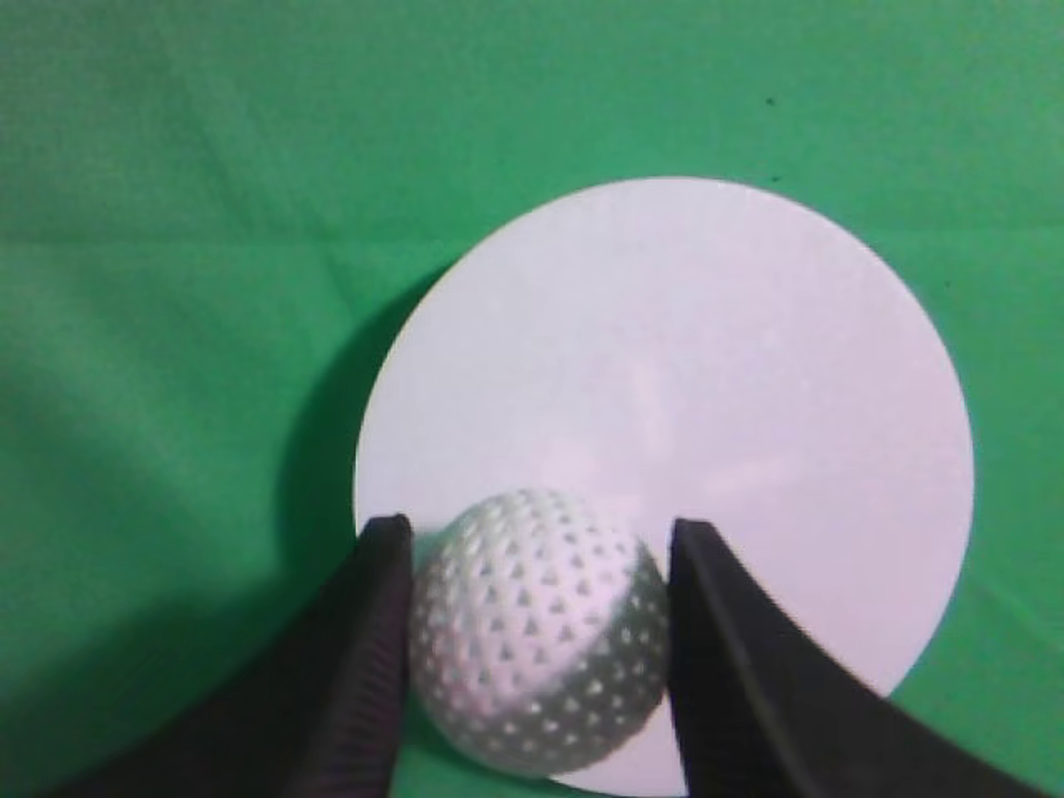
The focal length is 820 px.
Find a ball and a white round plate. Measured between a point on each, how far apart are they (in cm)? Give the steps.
Ball: pixel (541, 614), depth ~ 10.5 cm
White round plate: pixel (662, 348), depth ~ 16.3 cm
Offset across the image ~ 4.4 cm
Depth offset = 16.3 - 10.5 = 5.8 cm
Distance = sqrt(offset across the image**2 + depth offset**2) = sqrt(4.4**2 + 5.8**2) = 7.3 cm
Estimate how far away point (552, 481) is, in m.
0.165
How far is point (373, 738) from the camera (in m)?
0.086
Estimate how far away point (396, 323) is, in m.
0.177
